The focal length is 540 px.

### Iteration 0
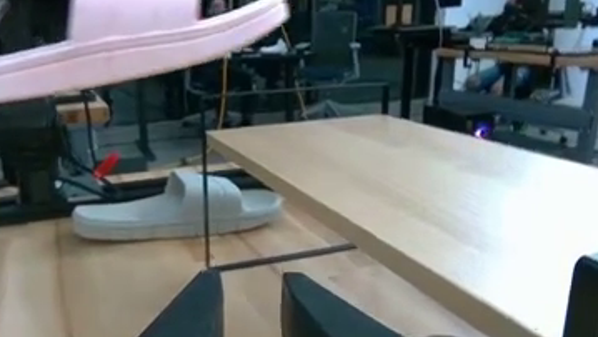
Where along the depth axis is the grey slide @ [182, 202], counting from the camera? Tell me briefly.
The grey slide @ [182, 202] sits 64.9 cm from the camera.

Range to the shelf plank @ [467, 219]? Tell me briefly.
The depth of the shelf plank @ [467, 219] is 28.5 cm.

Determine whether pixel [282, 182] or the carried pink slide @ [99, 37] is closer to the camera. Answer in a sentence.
Of pixel [282, 182] and the carried pink slide @ [99, 37], the camera is closer to the carried pink slide @ [99, 37].

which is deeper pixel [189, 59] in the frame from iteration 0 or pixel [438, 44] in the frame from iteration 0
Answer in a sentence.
Between pixel [189, 59] in the frame from iteration 0 and pixel [438, 44] in the frame from iteration 0, the object deeper in the scene is pixel [438, 44] in the frame from iteration 0.


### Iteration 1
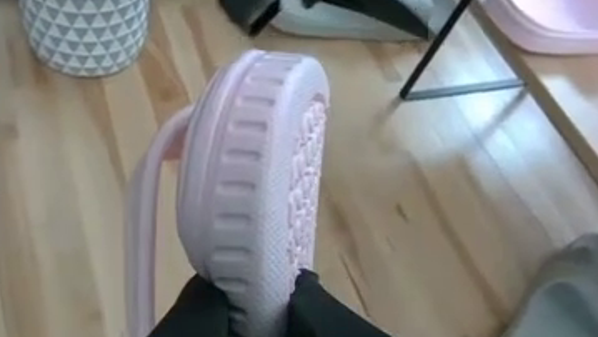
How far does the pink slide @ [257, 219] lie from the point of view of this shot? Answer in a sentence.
The pink slide @ [257, 219] appears at a camera distance of 9.2 cm.

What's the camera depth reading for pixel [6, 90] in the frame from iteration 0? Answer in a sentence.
The distance between the lens and pixel [6, 90] in the frame from iteration 0 is 29.3 cm.

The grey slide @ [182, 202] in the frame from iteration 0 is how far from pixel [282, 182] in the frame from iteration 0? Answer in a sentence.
Pixel [282, 182] in the frame from iteration 0 and the grey slide @ [182, 202] in the frame from iteration 0 are 32.6 cm apart.


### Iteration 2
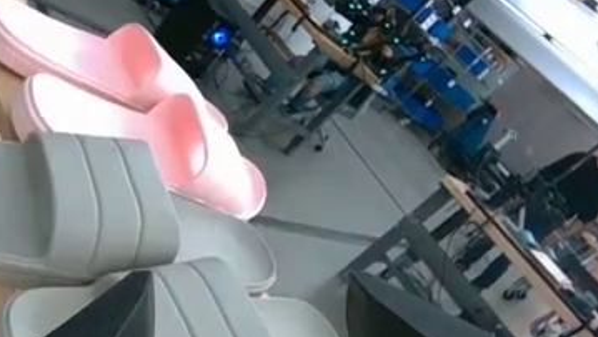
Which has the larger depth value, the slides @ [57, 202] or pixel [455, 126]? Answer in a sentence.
Ranking the slides @ [57, 202] and pixel [455, 126] by depth, the farther comes out as pixel [455, 126].

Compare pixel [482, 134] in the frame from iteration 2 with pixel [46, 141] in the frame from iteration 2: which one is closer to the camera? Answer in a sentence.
Of pixel [482, 134] in the frame from iteration 2 and pixel [46, 141] in the frame from iteration 2, the shallower in depth is pixel [46, 141] in the frame from iteration 2.

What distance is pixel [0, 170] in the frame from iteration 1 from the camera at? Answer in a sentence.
The estimated depth of pixel [0, 170] in the frame from iteration 1 from the camera is 46.6 cm.

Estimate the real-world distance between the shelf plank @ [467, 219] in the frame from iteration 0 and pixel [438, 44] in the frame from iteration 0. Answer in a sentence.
The 3D distance between the shelf plank @ [467, 219] in the frame from iteration 0 and pixel [438, 44] in the frame from iteration 0 comes to 387.9 cm.

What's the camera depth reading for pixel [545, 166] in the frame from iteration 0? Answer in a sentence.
From where the picture was taken, pixel [545, 166] in the frame from iteration 0 is about 38.6 cm away.

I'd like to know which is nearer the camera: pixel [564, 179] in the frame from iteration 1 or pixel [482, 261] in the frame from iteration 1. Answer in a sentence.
Checking pixel [564, 179] in the frame from iteration 1 against pixel [482, 261] in the frame from iteration 1, the one with less depth is pixel [482, 261] in the frame from iteration 1.

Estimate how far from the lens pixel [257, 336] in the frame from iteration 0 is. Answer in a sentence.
Pixel [257, 336] in the frame from iteration 0 has a depth from the camera of 44.5 cm.

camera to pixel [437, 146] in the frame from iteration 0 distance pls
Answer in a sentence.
The distance between the lens and pixel [437, 146] in the frame from iteration 0 is 44.1 cm.

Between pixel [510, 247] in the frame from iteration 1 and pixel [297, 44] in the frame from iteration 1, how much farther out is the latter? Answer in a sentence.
Relative to pixel [510, 247] in the frame from iteration 1, pixel [297, 44] in the frame from iteration 1 is further back by 9.9 cm.

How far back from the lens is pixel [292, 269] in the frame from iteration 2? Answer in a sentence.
The range from the camera to pixel [292, 269] in the frame from iteration 2 is 280.1 cm.

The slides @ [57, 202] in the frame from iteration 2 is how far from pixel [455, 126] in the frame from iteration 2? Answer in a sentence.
The 3D distance between pixel [455, 126] in the frame from iteration 2 and the slides @ [57, 202] in the frame from iteration 2 comes to 550.8 cm.

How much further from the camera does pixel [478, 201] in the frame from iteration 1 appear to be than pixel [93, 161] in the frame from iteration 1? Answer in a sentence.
How much farther pixel [478, 201] in the frame from iteration 1 is than pixel [93, 161] in the frame from iteration 1 from the camera: 10.5 cm.

